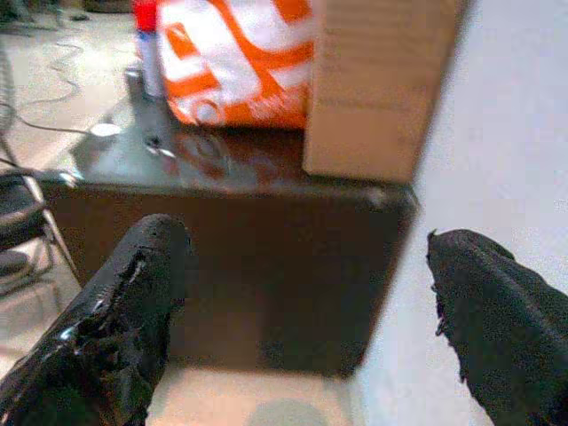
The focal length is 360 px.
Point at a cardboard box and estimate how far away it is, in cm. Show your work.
Position in the image: (383, 51)
Edges: (313, 80), (439, 92)
Span in the image = sqrt((439 - 313)**2 + (92 - 80)**2) = 127 px
Actual span ~ 16.7 cm
Depth = focal length * actual span / span in the image = 360 * 16.7 / 127 = 47.3 cm
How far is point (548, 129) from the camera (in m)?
0.287
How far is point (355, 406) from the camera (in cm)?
78.1
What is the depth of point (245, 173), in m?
0.553
